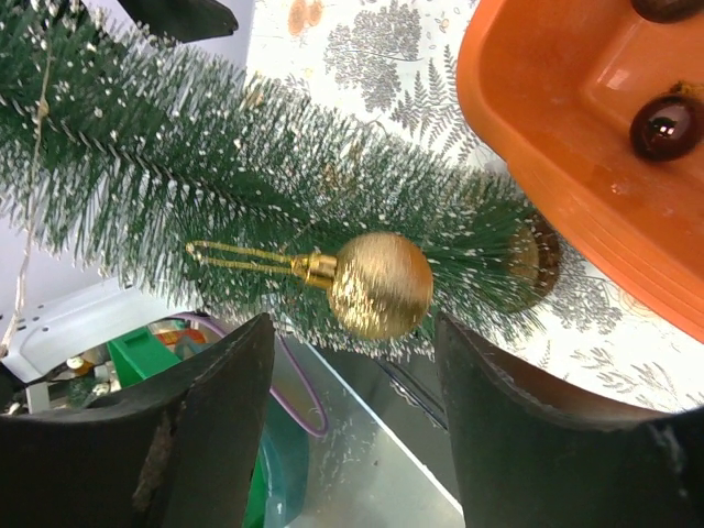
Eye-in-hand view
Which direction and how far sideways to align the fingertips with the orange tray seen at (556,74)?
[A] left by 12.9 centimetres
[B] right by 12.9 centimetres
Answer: B
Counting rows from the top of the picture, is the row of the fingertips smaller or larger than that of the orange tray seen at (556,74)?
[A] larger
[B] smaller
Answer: A
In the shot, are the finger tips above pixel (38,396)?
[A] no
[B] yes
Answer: B
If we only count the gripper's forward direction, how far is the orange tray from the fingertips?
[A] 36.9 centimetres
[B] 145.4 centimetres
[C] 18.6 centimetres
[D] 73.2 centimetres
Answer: C
